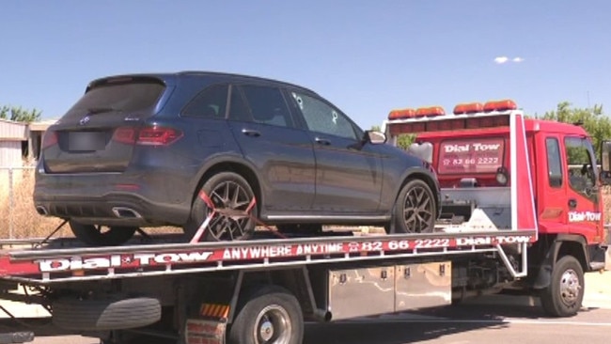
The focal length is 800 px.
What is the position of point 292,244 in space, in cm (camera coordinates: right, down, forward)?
(-11, 63, 698)

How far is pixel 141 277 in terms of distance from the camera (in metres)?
6.21

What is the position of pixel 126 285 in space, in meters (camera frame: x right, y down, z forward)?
(-1.36, 0.86, 6.12)

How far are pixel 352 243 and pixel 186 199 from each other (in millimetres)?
1847

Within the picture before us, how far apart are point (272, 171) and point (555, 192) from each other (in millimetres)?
5012

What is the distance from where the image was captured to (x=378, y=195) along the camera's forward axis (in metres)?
8.28

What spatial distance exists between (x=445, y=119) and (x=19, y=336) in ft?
22.6

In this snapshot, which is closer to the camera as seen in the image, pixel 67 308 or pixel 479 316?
pixel 67 308

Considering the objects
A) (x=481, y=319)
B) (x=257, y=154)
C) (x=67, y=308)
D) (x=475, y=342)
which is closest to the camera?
(x=67, y=308)

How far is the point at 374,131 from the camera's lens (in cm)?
854

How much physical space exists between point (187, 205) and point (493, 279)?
500 centimetres

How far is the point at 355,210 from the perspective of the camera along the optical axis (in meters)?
8.04

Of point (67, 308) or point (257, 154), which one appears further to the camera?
point (257, 154)

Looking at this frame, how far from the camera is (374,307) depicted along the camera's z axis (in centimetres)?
805

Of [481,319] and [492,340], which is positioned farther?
[481,319]

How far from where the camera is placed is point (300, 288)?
7480 mm

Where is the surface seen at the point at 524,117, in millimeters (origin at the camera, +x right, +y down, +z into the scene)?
(2888, -711, 10578)

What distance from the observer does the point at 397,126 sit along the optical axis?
11.4 meters

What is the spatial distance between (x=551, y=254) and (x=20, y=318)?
22.8ft

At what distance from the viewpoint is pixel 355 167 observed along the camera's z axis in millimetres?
8078

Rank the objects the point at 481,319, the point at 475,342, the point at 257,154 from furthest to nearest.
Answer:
1. the point at 481,319
2. the point at 475,342
3. the point at 257,154

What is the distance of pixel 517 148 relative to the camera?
33.0 feet

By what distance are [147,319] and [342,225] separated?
266 centimetres
